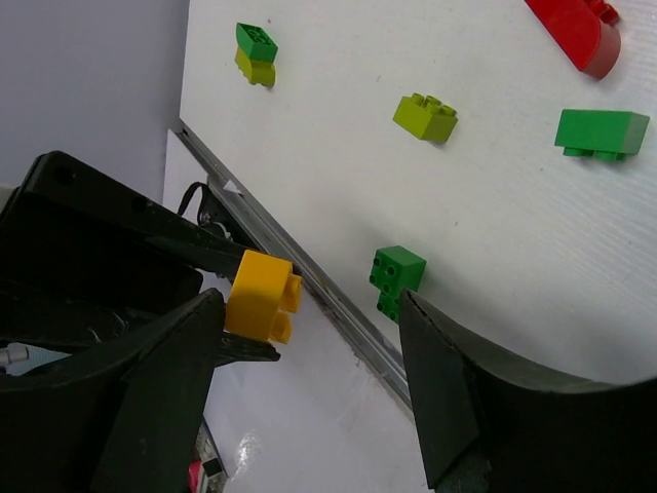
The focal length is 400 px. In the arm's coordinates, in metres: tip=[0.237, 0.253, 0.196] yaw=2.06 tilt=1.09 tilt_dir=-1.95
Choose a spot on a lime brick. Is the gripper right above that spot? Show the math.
Lime brick: pixel (421, 115)
Where the gripper would land: (536, 254)
Error right in the image ~ -0.071 m
Error up in the image ~ 0.093 m
Image right, in the arm's axes = (cos(yaw), sin(yaw)) = (cos(2.06), sin(2.06)) = (-0.470, 0.883)
Image up, in the arm's axes = (-sin(yaw), cos(yaw)) = (-0.883, -0.470)
Move = error right * image right + error up * image up = -0.071 * (-0.470, 0.883) + 0.093 * (-0.883, -0.470) = (-0.049, -0.106) m
Target = tip + move = (0.237, 0.253) + (-0.049, -0.106) = (0.188, 0.147) m
Length of the move = sqrt((-0.049)**2 + (-0.106)**2) = 0.117 m
Lined up (within 0.02 m)? 0.117 >= 0.02, so no
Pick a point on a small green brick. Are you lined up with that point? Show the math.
Small green brick: pixel (254, 41)
Where the gripper would land: (536, 254)
Error right in the image ~ -0.302 m
Error up in the image ~ 0.205 m
Image right, in the arm's axes = (cos(yaw), sin(yaw)) = (cos(2.06), sin(2.06)) = (-0.470, 0.883)
Image up, in the arm's axes = (-sin(yaw), cos(yaw)) = (-0.883, -0.470)
Move = error right * image right + error up * image up = -0.302 * (-0.470, 0.883) + 0.205 * (-0.883, -0.470) = (-0.039, -0.363) m
Target = tip + move = (0.237, 0.253) + (-0.039, -0.363) = (0.198, -0.110) m
Length of the move = sqrt((-0.039)**2 + (-0.363)**2) = 0.365 m
Lined up (within 0.02 m)? 0.365 >= 0.02, so no
